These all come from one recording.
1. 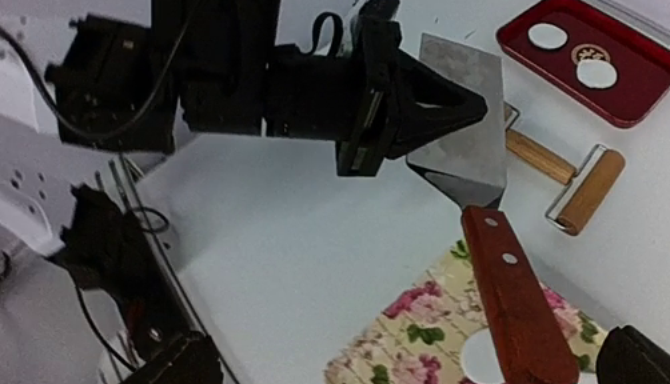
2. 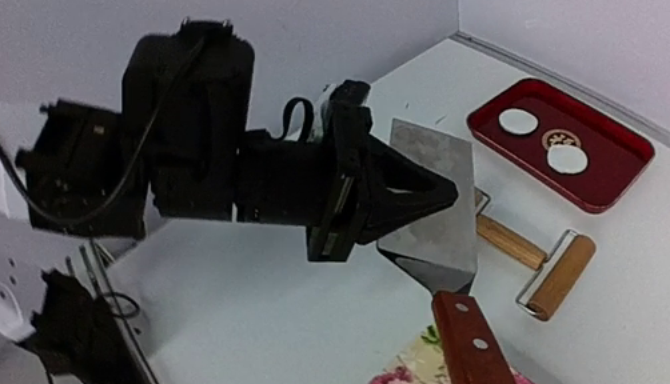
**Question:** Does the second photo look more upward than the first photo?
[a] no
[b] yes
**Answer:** b

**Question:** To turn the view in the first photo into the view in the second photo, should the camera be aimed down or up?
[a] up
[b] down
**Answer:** a

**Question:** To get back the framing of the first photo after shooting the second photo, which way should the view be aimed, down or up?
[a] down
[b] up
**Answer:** a

